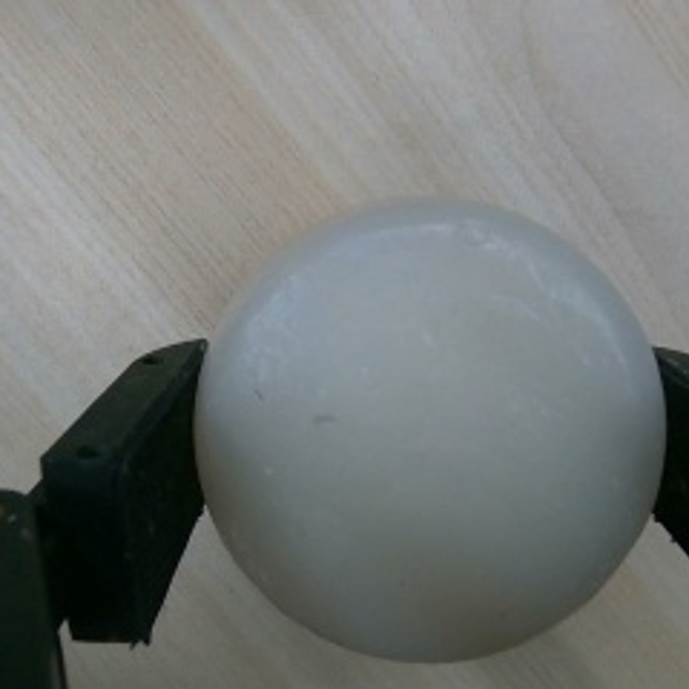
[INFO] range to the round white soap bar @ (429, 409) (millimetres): 76
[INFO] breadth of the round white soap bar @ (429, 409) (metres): 0.062
